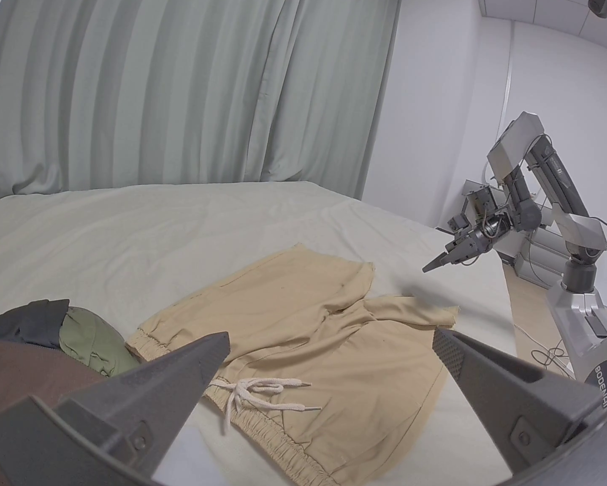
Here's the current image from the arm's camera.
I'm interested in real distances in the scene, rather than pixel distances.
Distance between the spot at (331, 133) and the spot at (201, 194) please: 123.9cm
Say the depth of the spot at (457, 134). 175.1cm
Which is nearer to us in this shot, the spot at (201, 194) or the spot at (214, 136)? the spot at (201, 194)
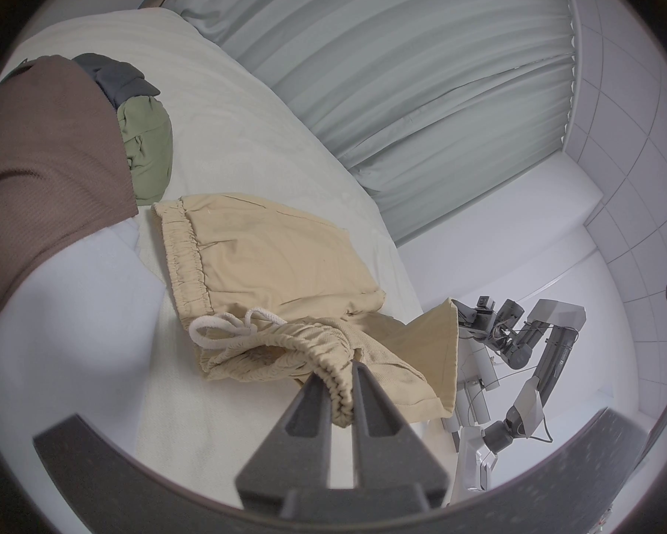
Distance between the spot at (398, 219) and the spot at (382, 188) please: 54.2cm
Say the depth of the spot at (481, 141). 117.8cm
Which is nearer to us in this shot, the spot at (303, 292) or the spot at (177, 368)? the spot at (177, 368)
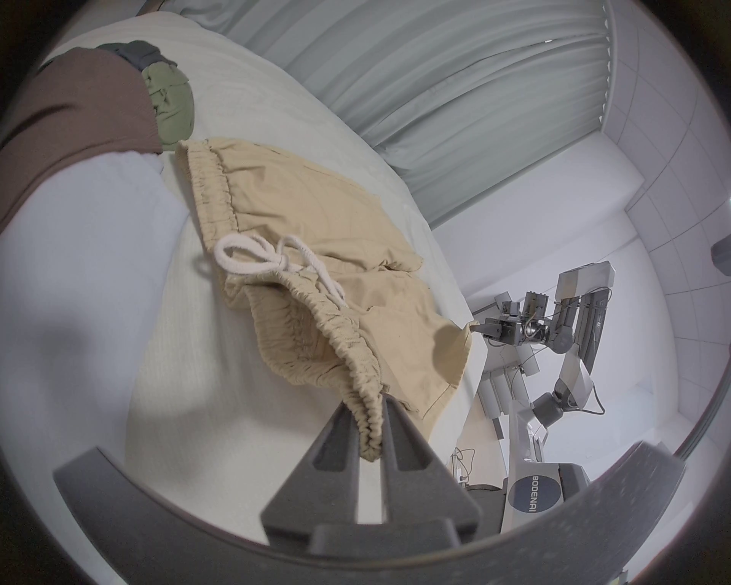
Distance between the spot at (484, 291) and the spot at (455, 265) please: 63.2cm
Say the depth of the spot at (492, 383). 199.1cm
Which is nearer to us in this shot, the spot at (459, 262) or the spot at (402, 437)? the spot at (402, 437)
